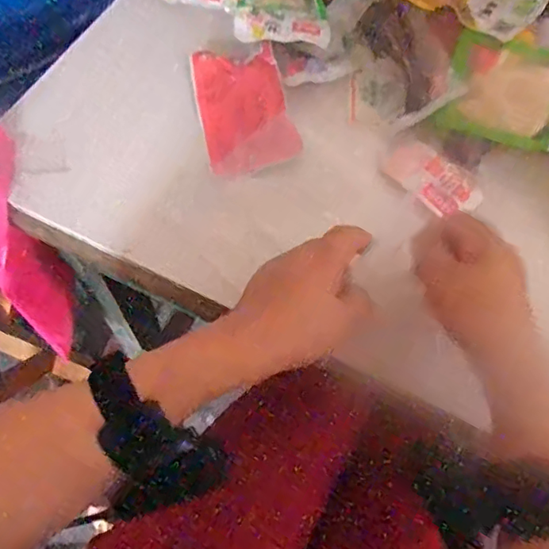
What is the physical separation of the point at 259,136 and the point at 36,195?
0.180 metres

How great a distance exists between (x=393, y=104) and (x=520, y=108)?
0.097m

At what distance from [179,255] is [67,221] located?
87 mm

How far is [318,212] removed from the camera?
43.5 centimetres

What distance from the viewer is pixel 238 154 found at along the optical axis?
442 millimetres

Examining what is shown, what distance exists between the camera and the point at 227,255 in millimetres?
428

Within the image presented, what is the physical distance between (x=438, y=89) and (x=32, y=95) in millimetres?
340

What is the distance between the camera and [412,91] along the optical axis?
0.453 metres

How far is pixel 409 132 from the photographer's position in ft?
1.467

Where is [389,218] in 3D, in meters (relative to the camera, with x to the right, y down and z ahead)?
(0.089, -0.043, 0.426)

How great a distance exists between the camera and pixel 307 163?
0.443 m

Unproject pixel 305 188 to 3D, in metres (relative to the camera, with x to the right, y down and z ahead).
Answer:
(0.024, -0.069, 0.438)

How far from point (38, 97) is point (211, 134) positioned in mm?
155

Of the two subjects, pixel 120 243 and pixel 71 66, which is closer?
pixel 120 243

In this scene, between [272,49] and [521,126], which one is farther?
[272,49]

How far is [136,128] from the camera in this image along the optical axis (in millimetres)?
450

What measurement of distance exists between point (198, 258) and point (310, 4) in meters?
0.245

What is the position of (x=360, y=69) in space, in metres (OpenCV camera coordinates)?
(0.076, -0.181, 0.485)

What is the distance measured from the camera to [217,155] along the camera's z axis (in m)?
0.440

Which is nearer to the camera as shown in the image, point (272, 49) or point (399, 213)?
point (399, 213)

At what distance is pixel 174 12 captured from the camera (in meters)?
0.508
